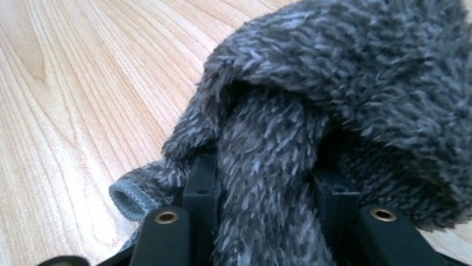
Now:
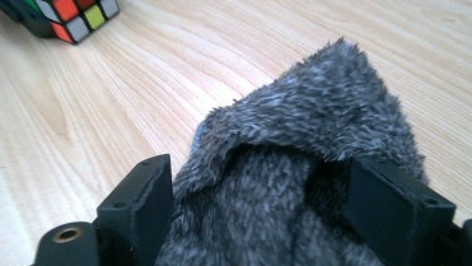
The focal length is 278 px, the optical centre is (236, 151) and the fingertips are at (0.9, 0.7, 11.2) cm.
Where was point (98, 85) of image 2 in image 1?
[85, 26]
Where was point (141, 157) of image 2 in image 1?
[127, 106]
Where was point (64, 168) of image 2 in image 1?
[37, 115]
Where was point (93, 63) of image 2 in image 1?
[81, 1]
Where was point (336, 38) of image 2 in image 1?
out of view
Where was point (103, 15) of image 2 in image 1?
out of view
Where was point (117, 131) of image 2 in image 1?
[101, 77]
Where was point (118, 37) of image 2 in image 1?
out of view
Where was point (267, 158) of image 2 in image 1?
[271, 99]
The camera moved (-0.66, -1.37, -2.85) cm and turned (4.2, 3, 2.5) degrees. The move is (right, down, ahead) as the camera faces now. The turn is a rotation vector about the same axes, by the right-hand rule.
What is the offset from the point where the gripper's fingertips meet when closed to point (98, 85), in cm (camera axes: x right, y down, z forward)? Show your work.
Match in image 1: (85, 26)
Lens distortion: small
With the camera's turn undone = (85, 26) rotated by (-4.2, -3, -2.5) degrees = (65, 53)
Parallax in x = 65 - 98 = -33 px
Pixels from centre = 65 - 236 = -171 px
Depth = (focal length * move right - pixels from centre * move ahead) / parallax = (278 * (-0.66) - (-171) * (-2.85)) / (-33) = (-183.48 - 487.35) / (-33) = -670.83 / (-33) = 20.3 cm
Right of the camera = (x - centre x) * depth / focal length = (98 - 236) * 20.3 / 278 = -10.1 cm
Down from the camera = (y - centre y) * depth / focal length = (85 - 151) * 20.3 / 278 = -4.8 cm
Offset = (right, down, depth) - fingertips = (-10.1, -4.8, 20.3) - (0.9, 0.7, 11.2) = (-11.0, -5.5, 9.1) cm
Would the fingertips close on that exact spot? no
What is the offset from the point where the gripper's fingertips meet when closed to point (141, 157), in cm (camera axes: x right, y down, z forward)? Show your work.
Match in image 1: (127, 106)
Lens distortion: small
With the camera's turn undone = (127, 106) rotated by (-4.2, -3, -2.5) degrees = (109, 131)
Parallax in x = 109 - 141 = -32 px
Pixels from centre = 109 - 236 = -127 px
Depth = (focal length * move right - pixels from centre * move ahead) / parallax = (278 * (-0.66) - (-127) * (-2.85)) / (-32) = (-183.48 - 361.95) / (-32) = -545.43 / (-32) = 17.0 cm
Right of the camera = (x - centre x) * depth / focal length = (141 - 236) * 17.0 / 278 = -5.8 cm
Down from the camera = (y - centre y) * depth / focal length = (157 - 151) * 17.0 / 278 = 0.4 cm
Offset = (right, down, depth) - fingertips = (-5.8, 0.4, 17.0) - (0.9, 0.7, 11.2) = (-6.7, -0.3, 5.8) cm
Would the fingertips close on that exact spot? no
